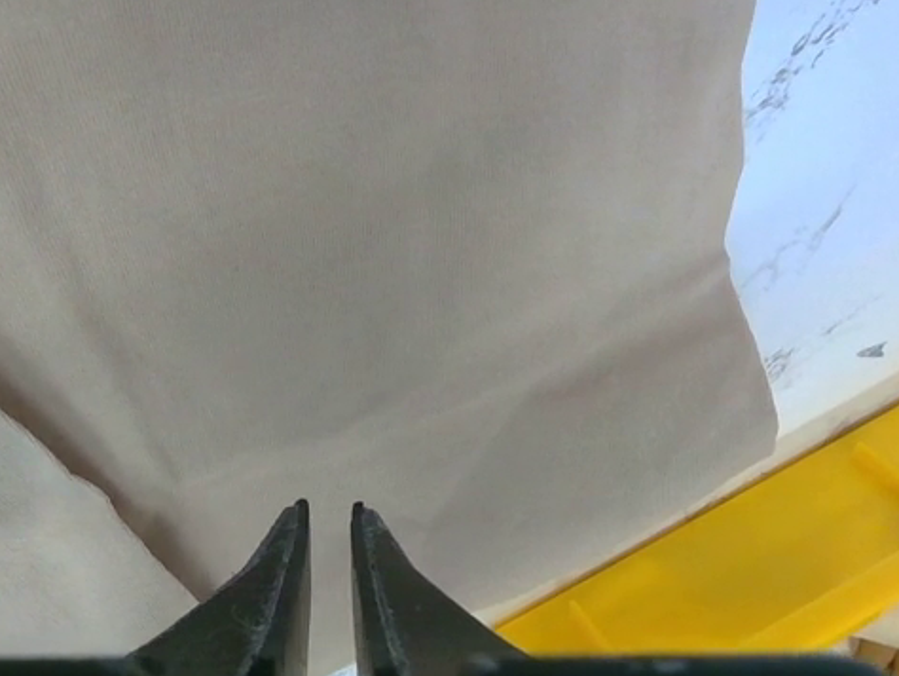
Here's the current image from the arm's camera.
Distance from the jaw tips to the yellow bin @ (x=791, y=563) along the approach axis in cm?
Answer: About 4 centimetres
How far do I need to slide sideways to line up with the tan cloth @ (x=264, y=234) in cm?
Answer: Left: 1 centimetre
How far must you still advance to be level with the tan cloth @ (x=264, y=234) in cm?
Answer: About 3 centimetres
